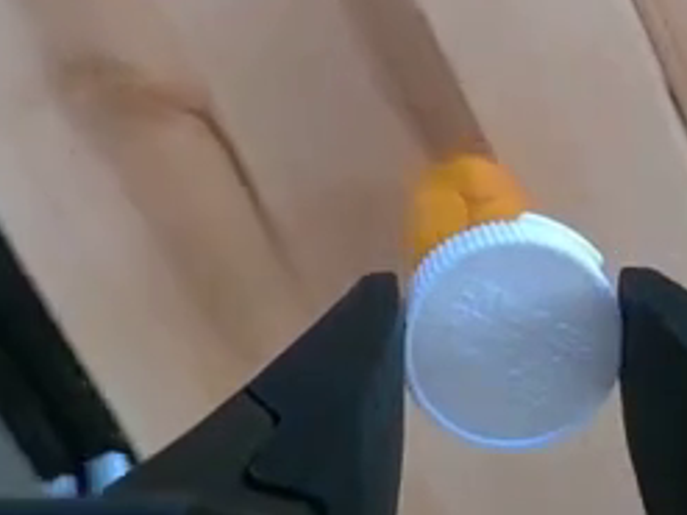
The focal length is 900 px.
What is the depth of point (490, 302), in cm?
10.0
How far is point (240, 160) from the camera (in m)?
0.18
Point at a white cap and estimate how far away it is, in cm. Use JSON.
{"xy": [515, 321], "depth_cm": 10.0}
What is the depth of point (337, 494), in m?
0.06
